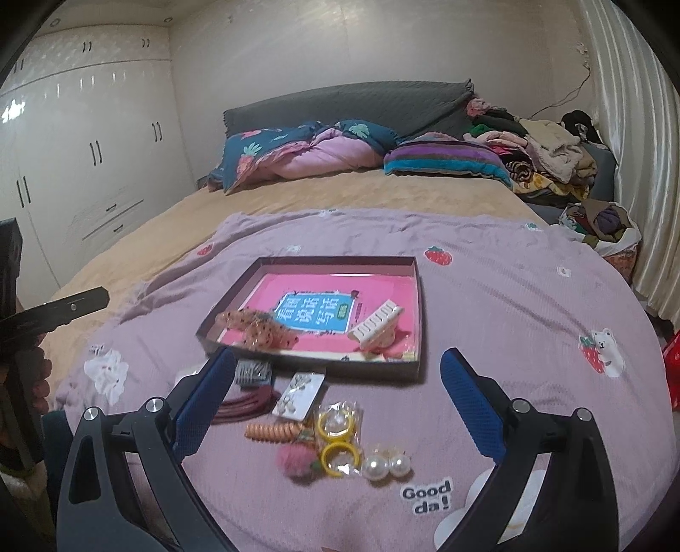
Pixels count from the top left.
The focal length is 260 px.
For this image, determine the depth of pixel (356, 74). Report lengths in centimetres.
169.4 cm

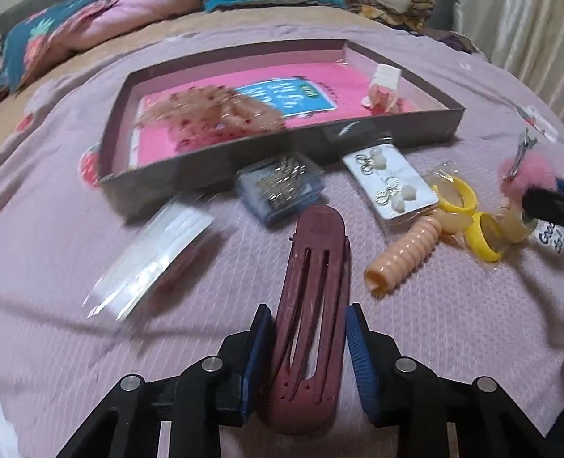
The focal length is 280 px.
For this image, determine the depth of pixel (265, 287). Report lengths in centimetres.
13.3 cm

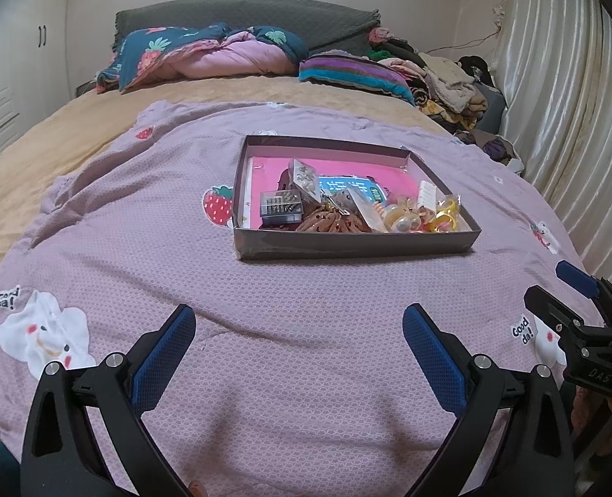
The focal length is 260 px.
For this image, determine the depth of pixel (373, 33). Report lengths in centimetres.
143.3 cm

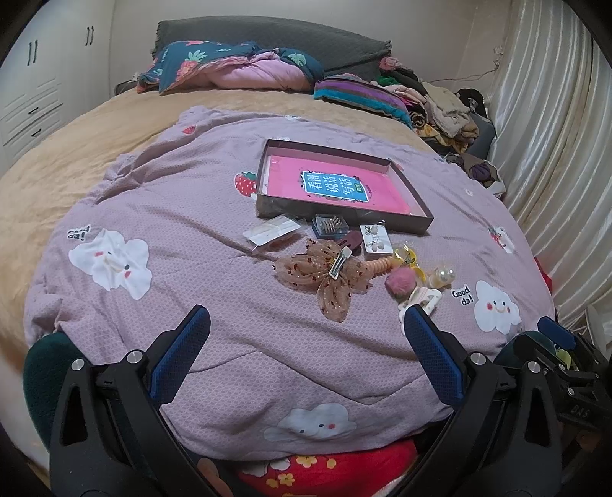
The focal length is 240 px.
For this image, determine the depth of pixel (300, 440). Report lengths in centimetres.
19.0 cm

